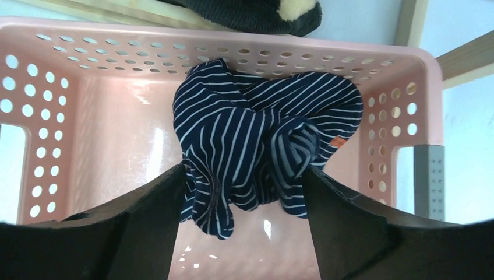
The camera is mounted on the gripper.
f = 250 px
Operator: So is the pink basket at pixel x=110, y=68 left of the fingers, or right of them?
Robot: left
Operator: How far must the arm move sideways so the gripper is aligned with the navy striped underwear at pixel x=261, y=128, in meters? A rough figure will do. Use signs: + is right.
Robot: +0.01
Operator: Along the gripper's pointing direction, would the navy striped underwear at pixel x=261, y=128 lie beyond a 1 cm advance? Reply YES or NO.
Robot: YES
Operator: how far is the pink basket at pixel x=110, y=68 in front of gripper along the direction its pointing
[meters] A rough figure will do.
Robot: 0.10
